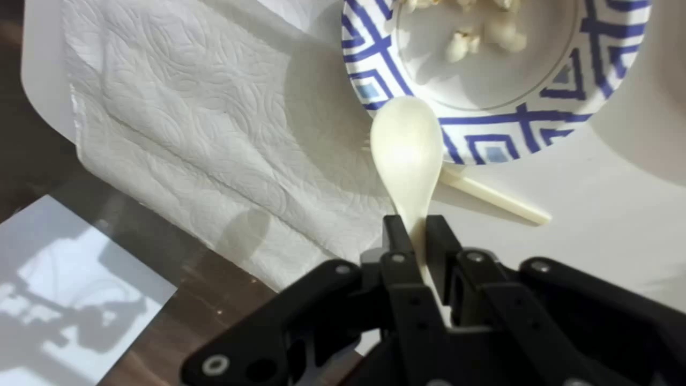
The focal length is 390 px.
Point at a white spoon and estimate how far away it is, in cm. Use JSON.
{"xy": [409, 142], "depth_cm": 17.3}
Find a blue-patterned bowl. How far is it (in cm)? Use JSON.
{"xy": [562, 115], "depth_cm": 21.6}
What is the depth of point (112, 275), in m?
1.90
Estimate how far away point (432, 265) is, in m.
0.16
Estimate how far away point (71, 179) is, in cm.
175.8
